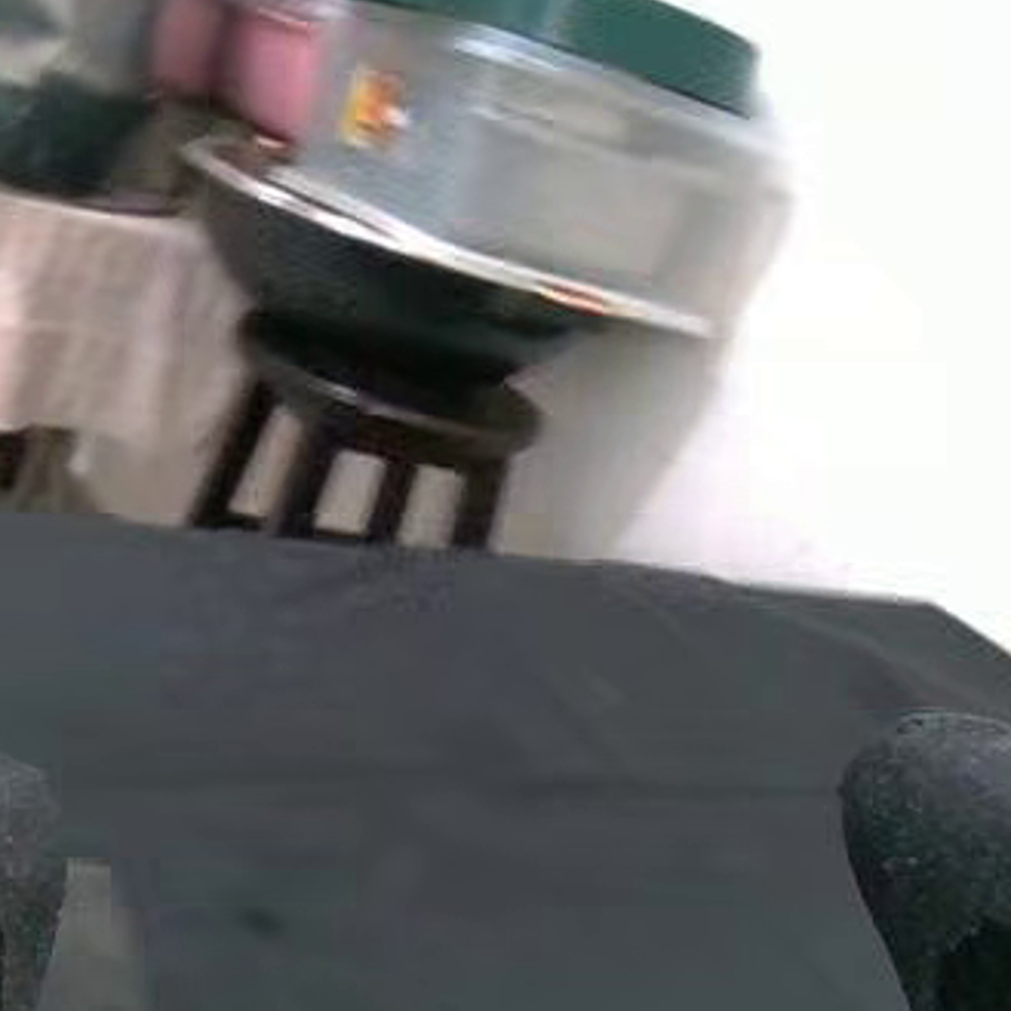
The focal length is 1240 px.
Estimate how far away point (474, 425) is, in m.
0.872
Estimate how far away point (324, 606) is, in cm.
48.3
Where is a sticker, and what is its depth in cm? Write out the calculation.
Pixel: (373, 109)
Opposite edges: (368, 149), (384, 71)
Size in the image = √((384 − 368)² + (149 − 71)²) = 80 px
True size ≈ 5.0 cm
Depth = focal length × true size / size in the image = 1240 × 5.0 / 80 = 77.5 cm
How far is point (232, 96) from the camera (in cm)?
100.2
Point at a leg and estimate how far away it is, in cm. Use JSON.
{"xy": [250, 444], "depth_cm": 102.8}
